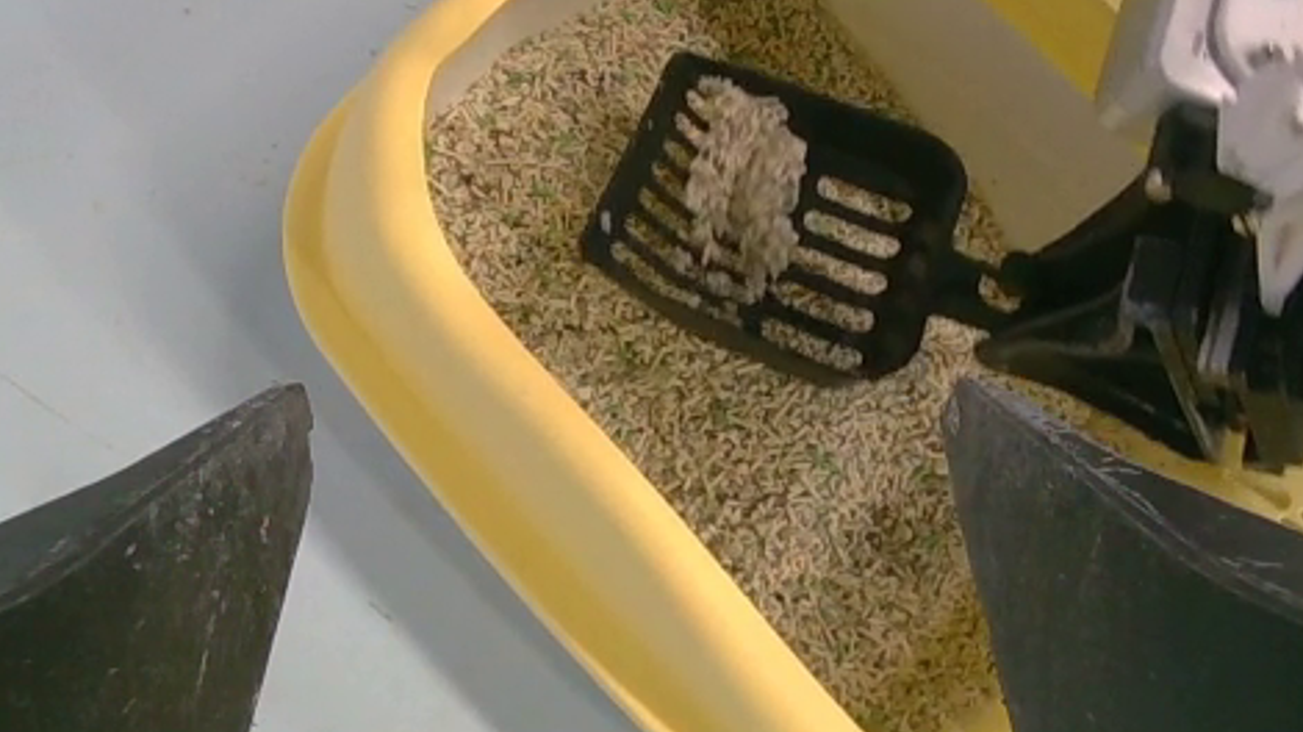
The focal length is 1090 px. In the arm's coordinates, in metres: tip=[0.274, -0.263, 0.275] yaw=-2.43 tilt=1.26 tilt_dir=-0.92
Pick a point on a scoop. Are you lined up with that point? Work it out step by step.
Scoop: pixel (772, 214)
Spot straight below the gripper: (539, 551)
Offset right in the image ≈ 0.078 m
Offset up in the image ≈ 0.115 m
Image right, in the arm's axes = (cos(yaw), sin(yaw)) = (cos(-2.43), sin(-2.43)) = (-0.757, -0.653)
Image up, in the arm's axes = (-sin(yaw), cos(yaw)) = (0.653, -0.757)
Move = offset right × image right + offset up × image up = 0.078 × (-0.757, -0.653) + 0.115 × (0.653, -0.757) = (0.016, -0.138) m
Target = tip + move = (0.274, -0.263) + (0.016, -0.138) = (0.290, -0.401) m
Distance to move = √(0.016² + (-0.138)²) = 0.139 m
Lined up (within 0.02 m)? 0.139 ≥ 0.02, so no
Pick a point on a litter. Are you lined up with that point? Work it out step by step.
Litter: pixel (550, 156)
Spot straight below the gripper: (539, 551)
Offset right in the image ≈ 0.003 m
Offset up in the image ≈ 0.149 m
Image right, in the arm's axes = (cos(yaw), sin(yaw)) = (cos(-2.43), sin(-2.43)) = (-0.757, -0.653)
Image up, in the arm's axes = (-sin(yaw), cos(yaw)) = (0.653, -0.757)
Move = offset right × image right + offset up × image up = 0.003 × (-0.757, -0.653) + 0.149 × (0.653, -0.757) = (0.095, -0.115) m
Target = tip + move = (0.274, -0.263) + (0.095, -0.115) = (0.369, -0.378) m
Distance to move = √(0.095² + (-0.115)²) = 0.149 m
Lined up (within 0.02 m)? 0.149 ≥ 0.02, so no
